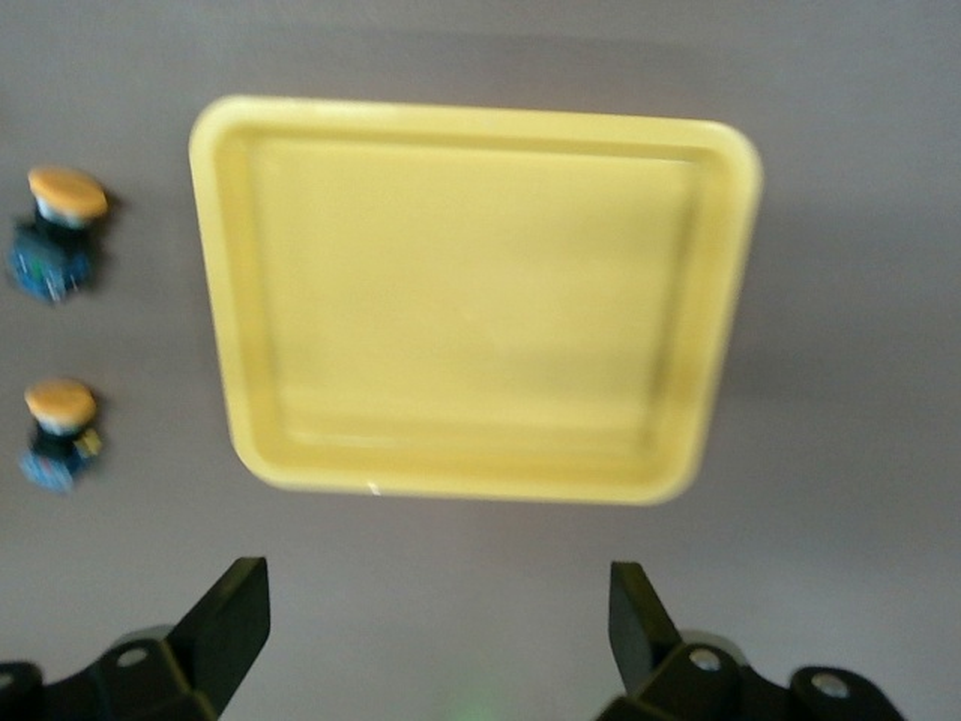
Gripper direction (vertical, image) to get away from the yellow tray @ x=472, y=301: down.
To line the yellow-capped button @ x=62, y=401 up with the gripper, the robot's other arm would have to move it in this image to the right.
For the orange-yellow cap @ x=71, y=194 versus the yellow-capped button in the camera frame, the vertical direction is up.
Compared with the orange-yellow cap @ x=71, y=194, the jaws are further to the right in the image.
Taking the yellow-capped button as reference, the yellow tray @ x=472, y=301 appears on the right side in the photo.
